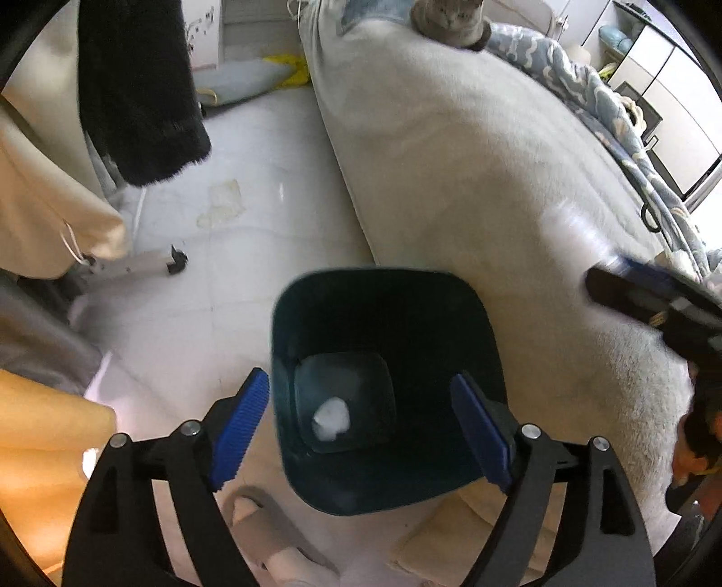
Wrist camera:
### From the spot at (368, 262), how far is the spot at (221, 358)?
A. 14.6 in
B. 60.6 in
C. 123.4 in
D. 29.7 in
A.

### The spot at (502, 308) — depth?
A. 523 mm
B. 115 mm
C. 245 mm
C.

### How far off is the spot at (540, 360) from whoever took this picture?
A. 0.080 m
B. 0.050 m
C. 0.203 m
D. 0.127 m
C.

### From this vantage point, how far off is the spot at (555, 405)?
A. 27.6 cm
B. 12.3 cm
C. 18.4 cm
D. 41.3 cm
C.

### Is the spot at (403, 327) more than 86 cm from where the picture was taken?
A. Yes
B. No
B.

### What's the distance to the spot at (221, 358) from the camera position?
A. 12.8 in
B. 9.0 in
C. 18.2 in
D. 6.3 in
C.

